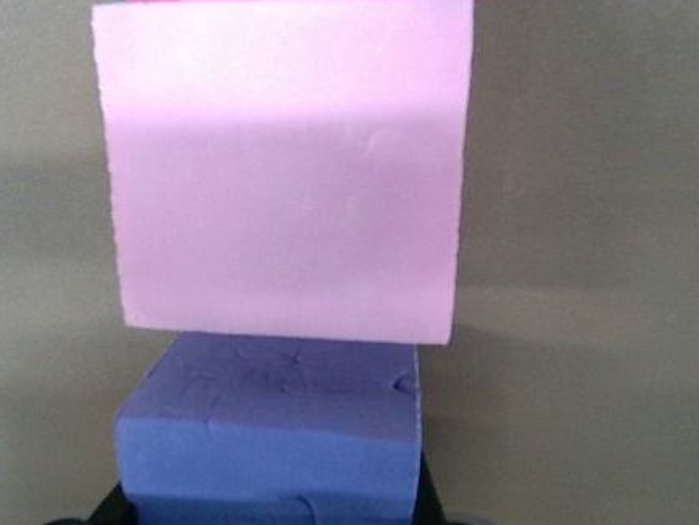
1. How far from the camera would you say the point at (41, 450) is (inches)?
Approximately 8.3 in.
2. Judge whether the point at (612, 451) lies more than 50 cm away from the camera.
No.
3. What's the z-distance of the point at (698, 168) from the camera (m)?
Approximately 0.154 m.
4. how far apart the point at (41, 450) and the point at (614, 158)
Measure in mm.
Approximately 201 mm.
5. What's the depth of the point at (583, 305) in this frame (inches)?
Approximately 6.7 in.
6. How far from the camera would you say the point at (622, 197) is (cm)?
Approximately 15.9 cm.
